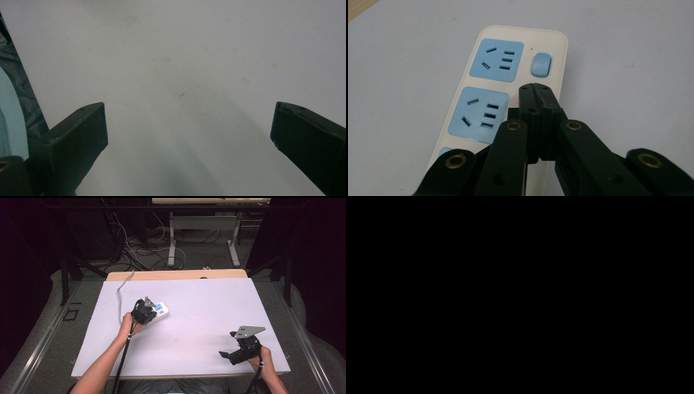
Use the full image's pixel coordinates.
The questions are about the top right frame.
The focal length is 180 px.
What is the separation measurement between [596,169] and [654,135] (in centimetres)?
10.4

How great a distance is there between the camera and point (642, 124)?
5.12 inches

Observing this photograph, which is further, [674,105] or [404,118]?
[404,118]

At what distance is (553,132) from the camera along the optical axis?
80mm

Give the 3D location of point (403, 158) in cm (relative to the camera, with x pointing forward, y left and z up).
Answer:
(14.1, 9.4, -4.9)

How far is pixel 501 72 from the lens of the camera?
12.6 cm

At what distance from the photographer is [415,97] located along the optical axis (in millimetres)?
161

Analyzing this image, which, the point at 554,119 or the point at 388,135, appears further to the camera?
the point at 388,135

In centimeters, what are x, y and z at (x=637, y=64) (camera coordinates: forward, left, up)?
(14.8, -9.8, 2.8)

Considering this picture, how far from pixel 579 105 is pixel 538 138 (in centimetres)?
7.3

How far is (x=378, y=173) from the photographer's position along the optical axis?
0.455 ft

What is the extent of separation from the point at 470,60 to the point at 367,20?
0.572ft

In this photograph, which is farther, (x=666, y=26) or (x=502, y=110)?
(x=666, y=26)

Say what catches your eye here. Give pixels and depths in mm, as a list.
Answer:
- small blue rocker switch [541,64]: 124 mm

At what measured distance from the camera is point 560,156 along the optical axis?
3.00 inches

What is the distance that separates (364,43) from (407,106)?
10.6 centimetres

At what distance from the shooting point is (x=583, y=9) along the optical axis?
0.583 ft

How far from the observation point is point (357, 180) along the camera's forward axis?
139 mm
